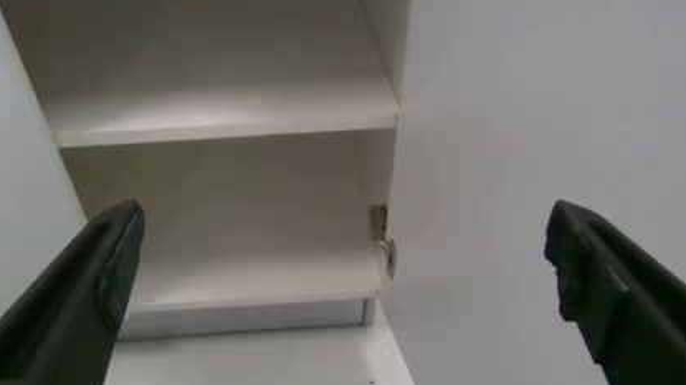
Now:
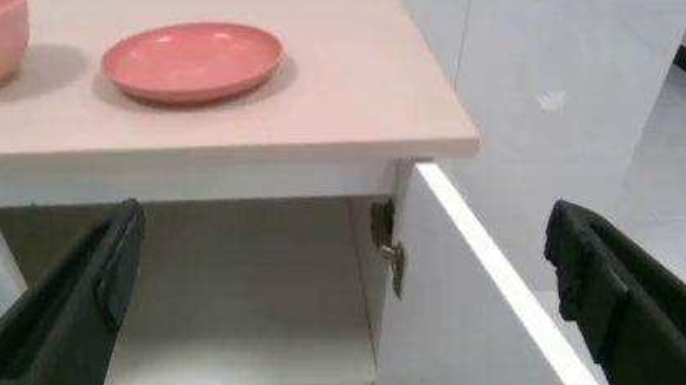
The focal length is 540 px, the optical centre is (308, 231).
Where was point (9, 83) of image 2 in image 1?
out of view
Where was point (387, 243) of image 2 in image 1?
out of view
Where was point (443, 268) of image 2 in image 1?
out of view
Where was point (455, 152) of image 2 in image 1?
out of view
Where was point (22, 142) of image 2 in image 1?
out of view
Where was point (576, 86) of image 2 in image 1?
out of view
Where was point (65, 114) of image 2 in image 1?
out of view
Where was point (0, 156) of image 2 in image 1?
out of view
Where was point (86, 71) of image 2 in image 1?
out of view
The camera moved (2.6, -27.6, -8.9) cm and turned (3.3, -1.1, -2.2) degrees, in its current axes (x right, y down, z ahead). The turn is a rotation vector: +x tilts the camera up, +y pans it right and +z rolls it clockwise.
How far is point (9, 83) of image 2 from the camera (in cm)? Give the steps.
Same point in image 1: out of view, so can't triangulate
Depth ~ 51.1 cm
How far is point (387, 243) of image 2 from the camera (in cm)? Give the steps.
Same point in image 1: out of view, so can't triangulate
Depth ~ 51.3 cm
